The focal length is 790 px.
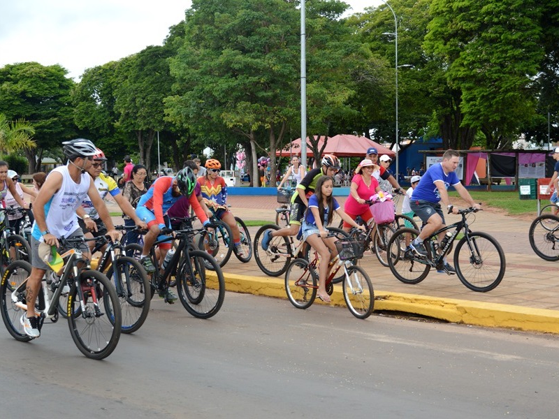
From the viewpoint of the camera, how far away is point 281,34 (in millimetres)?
38440

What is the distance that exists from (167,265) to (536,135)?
62344 millimetres

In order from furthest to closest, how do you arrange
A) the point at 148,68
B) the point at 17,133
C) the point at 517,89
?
the point at 148,68
the point at 17,133
the point at 517,89

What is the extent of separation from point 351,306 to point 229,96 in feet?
102

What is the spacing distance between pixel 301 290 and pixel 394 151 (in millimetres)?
52900

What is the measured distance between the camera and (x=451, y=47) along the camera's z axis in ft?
129

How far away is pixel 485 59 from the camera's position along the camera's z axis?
36588mm

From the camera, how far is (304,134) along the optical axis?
89.0 ft

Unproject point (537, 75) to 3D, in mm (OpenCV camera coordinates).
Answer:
(12104, -6274, 37020)

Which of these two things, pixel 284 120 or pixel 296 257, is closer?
pixel 296 257

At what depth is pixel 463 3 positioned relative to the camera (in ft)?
124

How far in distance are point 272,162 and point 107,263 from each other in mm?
34426

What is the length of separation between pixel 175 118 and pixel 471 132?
62.1ft

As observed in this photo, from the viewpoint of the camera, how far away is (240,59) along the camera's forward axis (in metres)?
37.5

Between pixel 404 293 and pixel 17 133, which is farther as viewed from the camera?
pixel 17 133

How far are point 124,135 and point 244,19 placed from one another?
1433 inches

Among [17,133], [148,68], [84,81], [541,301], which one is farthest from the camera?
[84,81]

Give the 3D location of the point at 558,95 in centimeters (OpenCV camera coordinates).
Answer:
(1276, -522, 3607)

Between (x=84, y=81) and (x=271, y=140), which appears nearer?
(x=271, y=140)

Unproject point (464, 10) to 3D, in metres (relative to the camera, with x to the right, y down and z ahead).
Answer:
(8.91, -9.61, 38.10)

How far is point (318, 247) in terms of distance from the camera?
8534 millimetres

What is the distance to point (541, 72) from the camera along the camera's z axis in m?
36.7

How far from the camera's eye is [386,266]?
11.6 m
